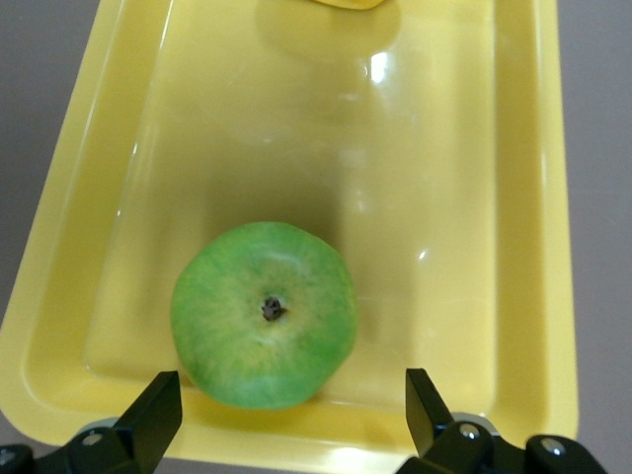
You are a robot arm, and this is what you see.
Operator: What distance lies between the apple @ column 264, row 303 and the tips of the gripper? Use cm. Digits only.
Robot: 4.5
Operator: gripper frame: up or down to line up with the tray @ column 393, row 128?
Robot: up
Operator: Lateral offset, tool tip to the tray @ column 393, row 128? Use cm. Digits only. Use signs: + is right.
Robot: 5.7
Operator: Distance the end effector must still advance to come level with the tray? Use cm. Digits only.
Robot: 8.0
